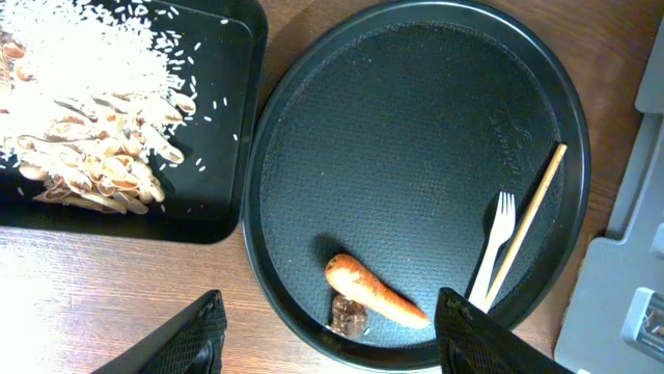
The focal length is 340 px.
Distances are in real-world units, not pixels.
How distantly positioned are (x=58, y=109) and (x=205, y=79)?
0.349ft

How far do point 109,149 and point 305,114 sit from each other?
15.7 centimetres

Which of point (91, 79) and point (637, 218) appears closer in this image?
point (91, 79)

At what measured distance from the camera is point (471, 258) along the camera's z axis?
36.1 cm

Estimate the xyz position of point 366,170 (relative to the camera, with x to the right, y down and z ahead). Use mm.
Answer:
(30, -16, 316)

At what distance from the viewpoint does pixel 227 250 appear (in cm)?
29.9

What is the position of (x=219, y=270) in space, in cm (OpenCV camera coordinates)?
(-10.3, 7.3, 30.0)

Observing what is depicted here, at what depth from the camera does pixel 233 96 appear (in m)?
0.282

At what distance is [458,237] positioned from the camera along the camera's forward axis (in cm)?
35.3

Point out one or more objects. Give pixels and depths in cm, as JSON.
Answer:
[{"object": "carrot", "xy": [374, 293], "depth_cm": 32.5}, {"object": "shallow black tray", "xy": [249, 125], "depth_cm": 27.8}, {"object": "round black tray", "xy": [415, 135], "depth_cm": 32.2}, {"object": "white fork", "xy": [493, 249], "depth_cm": 36.3}, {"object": "brown morsel", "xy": [348, 312], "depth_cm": 33.3}, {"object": "chopstick", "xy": [527, 222], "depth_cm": 37.1}]

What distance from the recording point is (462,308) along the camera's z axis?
0.079 metres

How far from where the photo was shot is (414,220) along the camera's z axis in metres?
0.336

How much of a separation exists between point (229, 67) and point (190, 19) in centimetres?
4.5

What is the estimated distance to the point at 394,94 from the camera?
1.023 ft

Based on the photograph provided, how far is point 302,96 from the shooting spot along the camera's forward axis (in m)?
0.290

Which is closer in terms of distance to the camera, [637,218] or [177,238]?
[177,238]

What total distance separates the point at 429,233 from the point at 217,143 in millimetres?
220

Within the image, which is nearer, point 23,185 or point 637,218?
point 23,185
